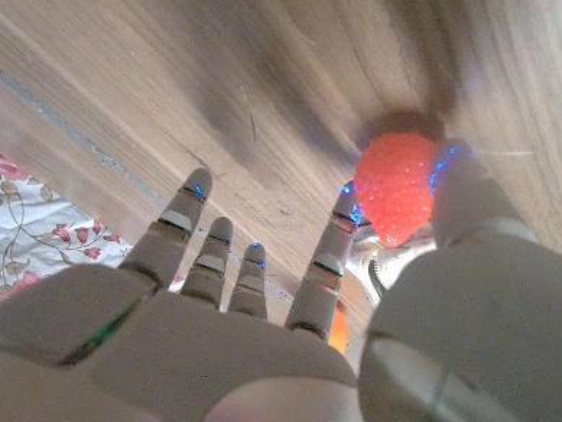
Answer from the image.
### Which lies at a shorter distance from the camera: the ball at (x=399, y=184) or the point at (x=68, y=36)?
ball at (x=399, y=184)

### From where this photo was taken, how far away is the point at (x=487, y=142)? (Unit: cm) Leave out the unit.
14.0

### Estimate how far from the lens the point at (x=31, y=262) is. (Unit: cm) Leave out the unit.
47.3

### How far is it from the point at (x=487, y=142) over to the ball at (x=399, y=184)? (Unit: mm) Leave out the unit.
47

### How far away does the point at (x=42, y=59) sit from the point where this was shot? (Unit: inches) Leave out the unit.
9.3

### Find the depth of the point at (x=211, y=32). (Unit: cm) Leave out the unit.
15.8

